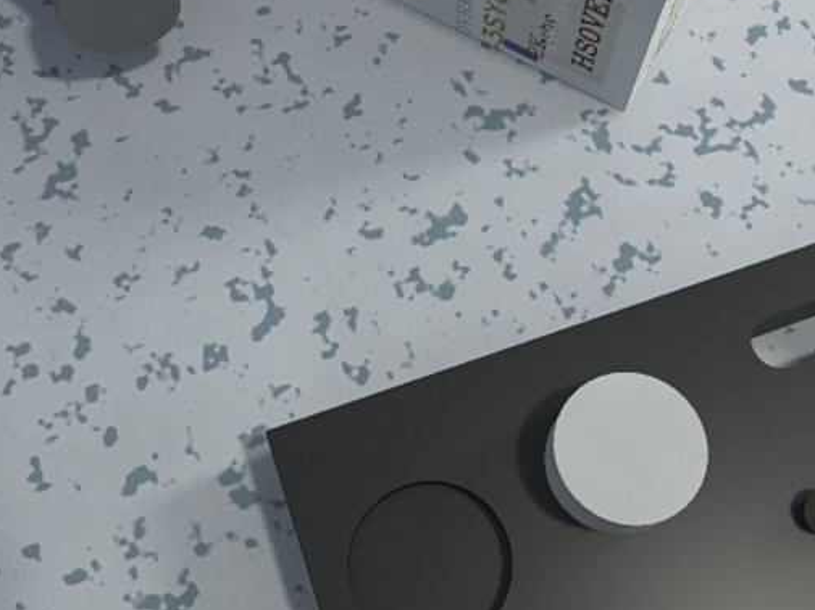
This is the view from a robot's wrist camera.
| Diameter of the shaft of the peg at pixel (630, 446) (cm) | 3.3 |
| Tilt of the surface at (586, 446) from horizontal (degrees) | 0 |
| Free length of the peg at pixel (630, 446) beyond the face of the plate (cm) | 1.5 |
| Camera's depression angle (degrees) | 69 |
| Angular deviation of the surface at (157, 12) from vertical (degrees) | 0 |
